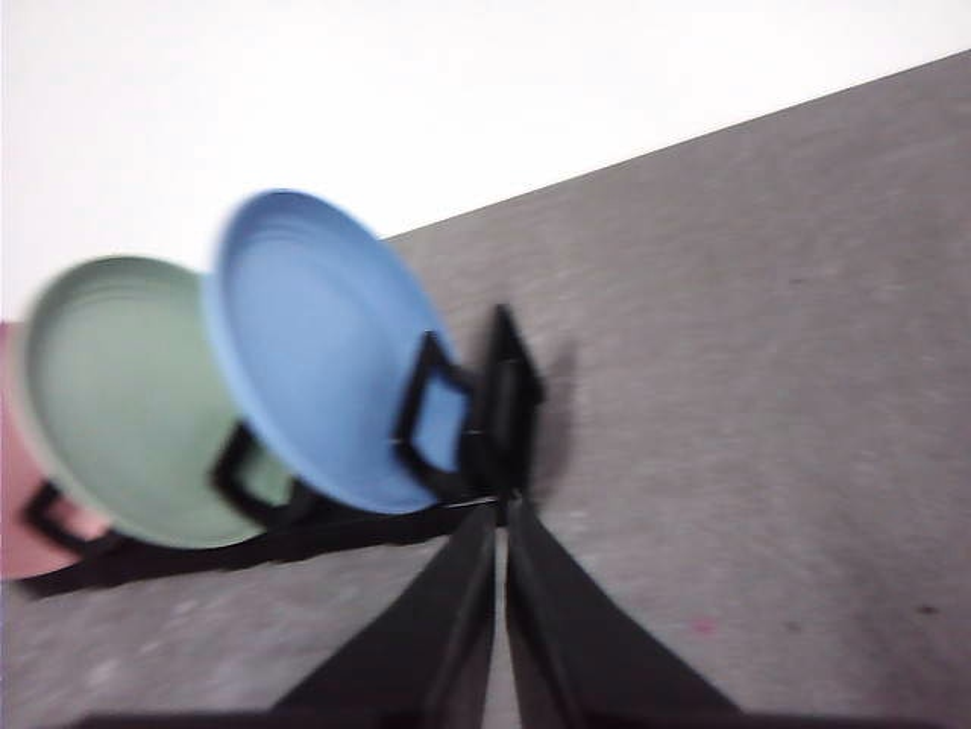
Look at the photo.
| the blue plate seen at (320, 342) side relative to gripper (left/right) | left |
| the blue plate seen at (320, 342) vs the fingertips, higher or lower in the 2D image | higher |
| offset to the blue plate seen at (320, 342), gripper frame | left by 10.5 cm / down by 6.4 cm / forward by 27.9 cm |
